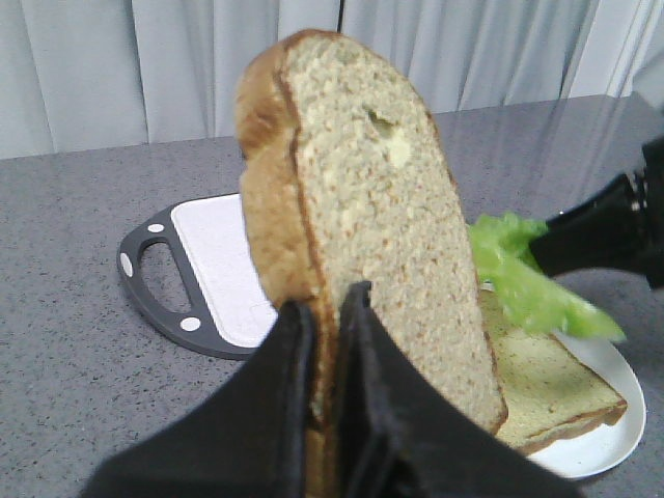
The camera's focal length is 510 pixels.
* **nearer the camera, point (512, 271) or point (203, 199):** point (512, 271)
* **nearer the camera, the bread at (364, 228) or point (85, 450):** bread at (364, 228)
* **nearer the camera, point (605, 372) or point (562, 98):** point (605, 372)
* **nearer the camera, point (489, 92) or point (313, 121):** point (313, 121)
* **3D distance between the bread at (364, 228) and point (203, 199) (inches):** 18.2
* **point (512, 271) distance from point (313, 121) (inches):** 9.1
